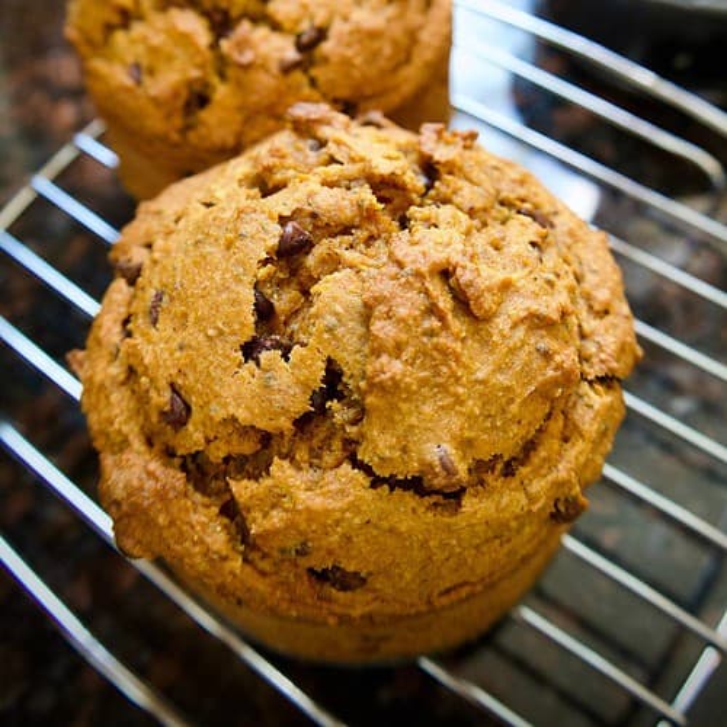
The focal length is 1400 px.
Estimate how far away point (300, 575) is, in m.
0.212
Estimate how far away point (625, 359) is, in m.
0.224
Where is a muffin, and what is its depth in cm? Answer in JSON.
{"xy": [356, 383], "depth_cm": 20.5}
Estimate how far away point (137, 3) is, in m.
0.260
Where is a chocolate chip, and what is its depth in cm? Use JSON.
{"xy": [339, 577], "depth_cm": 21.1}
